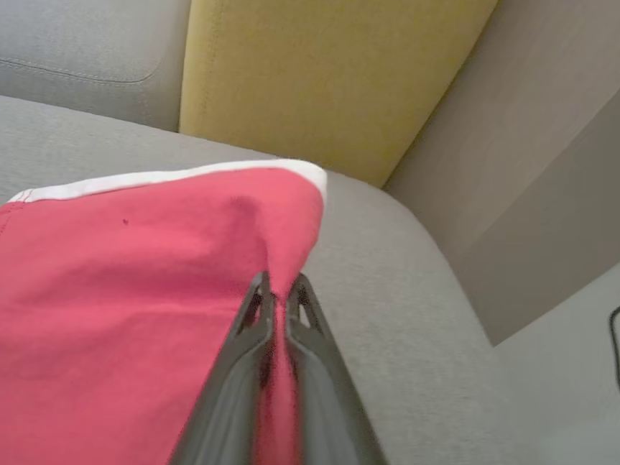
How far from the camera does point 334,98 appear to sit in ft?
1.484

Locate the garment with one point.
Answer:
[103,310]

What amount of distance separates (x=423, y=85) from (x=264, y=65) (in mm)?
211

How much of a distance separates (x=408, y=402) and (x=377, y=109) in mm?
379

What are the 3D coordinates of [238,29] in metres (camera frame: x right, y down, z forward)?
(-0.074, -0.207, 0.367)

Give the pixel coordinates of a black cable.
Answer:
[614, 341]

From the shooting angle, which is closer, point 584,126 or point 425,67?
point 584,126

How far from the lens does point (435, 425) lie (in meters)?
0.210

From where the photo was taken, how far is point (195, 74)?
390mm

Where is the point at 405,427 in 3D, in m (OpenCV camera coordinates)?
(0.054, 0.110, 0.199)

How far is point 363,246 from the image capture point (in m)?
0.312

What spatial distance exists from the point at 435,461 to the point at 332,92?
1.280 feet

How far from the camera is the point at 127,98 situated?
0.436m

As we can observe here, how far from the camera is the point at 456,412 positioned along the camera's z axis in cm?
22.4

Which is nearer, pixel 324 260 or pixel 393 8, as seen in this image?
pixel 324 260

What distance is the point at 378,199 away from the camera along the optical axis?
401mm

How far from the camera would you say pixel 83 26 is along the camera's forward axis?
445 mm

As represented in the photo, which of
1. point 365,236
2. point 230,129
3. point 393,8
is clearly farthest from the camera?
point 230,129

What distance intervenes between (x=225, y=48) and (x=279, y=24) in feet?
0.197
